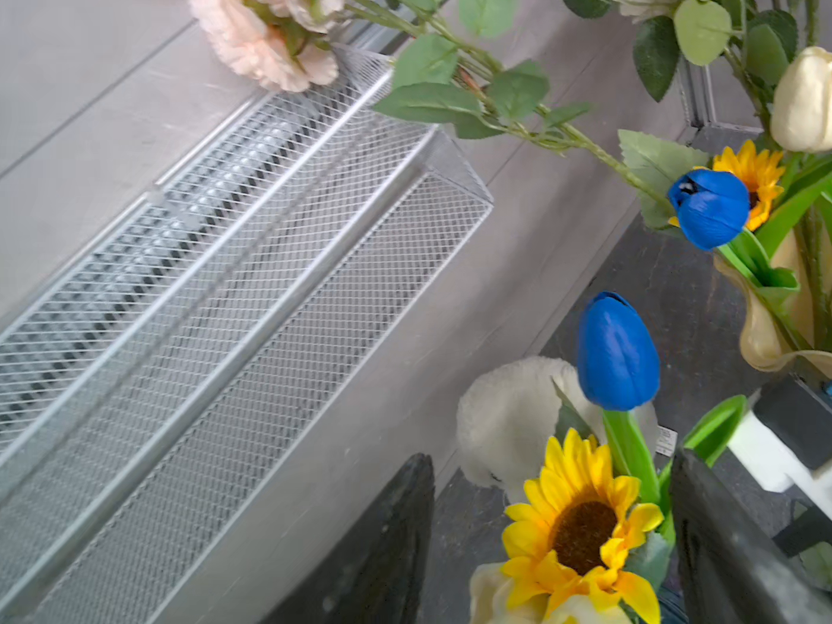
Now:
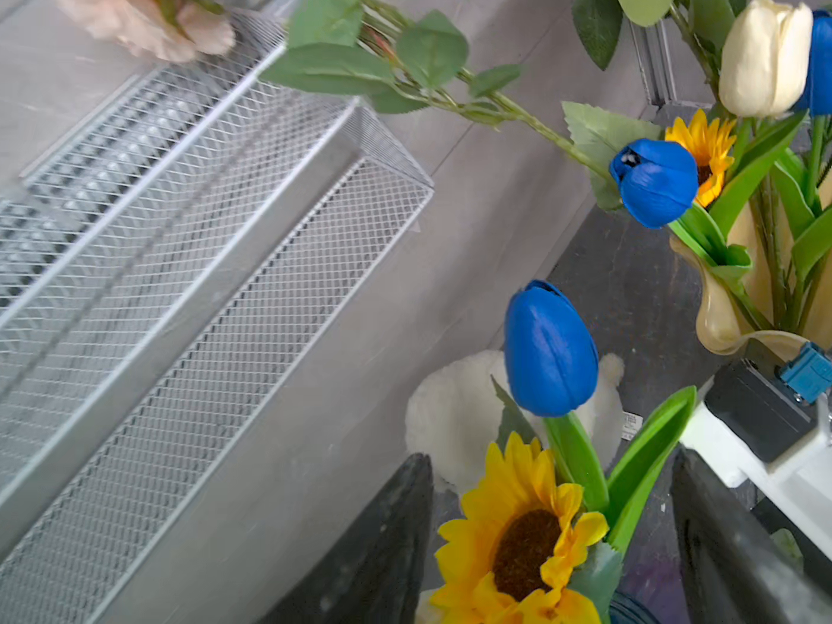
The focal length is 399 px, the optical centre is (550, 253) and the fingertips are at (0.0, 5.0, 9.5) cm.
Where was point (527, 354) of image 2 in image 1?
[601, 354]
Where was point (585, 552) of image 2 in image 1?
[641, 537]
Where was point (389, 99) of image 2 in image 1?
[471, 127]
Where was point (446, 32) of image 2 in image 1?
[533, 75]
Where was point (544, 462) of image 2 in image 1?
[602, 456]
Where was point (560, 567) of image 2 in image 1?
[618, 549]
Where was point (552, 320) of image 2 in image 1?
[623, 326]
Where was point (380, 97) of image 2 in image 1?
[464, 125]
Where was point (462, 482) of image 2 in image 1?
[511, 477]
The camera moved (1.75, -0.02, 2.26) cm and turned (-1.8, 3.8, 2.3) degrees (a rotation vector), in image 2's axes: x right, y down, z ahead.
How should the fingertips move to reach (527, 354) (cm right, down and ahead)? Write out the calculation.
Match in image 1: (601, 354)
Lens distortion: small
Without the rotation = (601, 354) rotated by (1.8, -3.8, -2.3) degrees = (578, 339)
Disparity in x = 578 − 527 = 51 px
Pixels from centre = 578 − 550 = 28 px
Depth = (focal length × move right − pixels from centre × move ahead) / disparity = (399 × 1.75 − 28 × 2.26) / 51 = (698.25 − 63.28) / 51 = 634.97 / 51 = 12.5 cm
Right of the camera ≈ -0.7 cm
Down from the camera ≈ 3.0 cm
Offset = (right, down, depth) − fingertips = (-0.7, 3.0, 12.5) − (0.0, 5.0, 9.5) = (-0.7, -2.0, 3.0) cm
Between the fingers? no
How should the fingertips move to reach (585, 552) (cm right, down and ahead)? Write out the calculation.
Match in image 1: (641, 537)
Lens distortion: small
Without the rotation = (641, 537) rotated by (1.8, -3.8, -2.3) degrees = (623, 512)
Disparity in y = 512 − 552 = -40 px
Pixels from centre = 512 − 253 = 259 px
Depth = (focal length × move down − pixels from centre × move ahead) / disparity = (399 × (-0.02) − 259 × 2.26) / (-40) = (-7.98 − 585.34) / (-40) = -593.32 / (-40) = 14.8 cm
Right of the camera ≈ 1.3 cm
Down from the camera ≈ 10.4 cm
Offset = (right, down, depth) − fingertips = (1.3, 10.4, 14.8) − (0.0, 5.0, 9.5) = (1.3, 5.4, 5.3) cm
Between the fingers? no
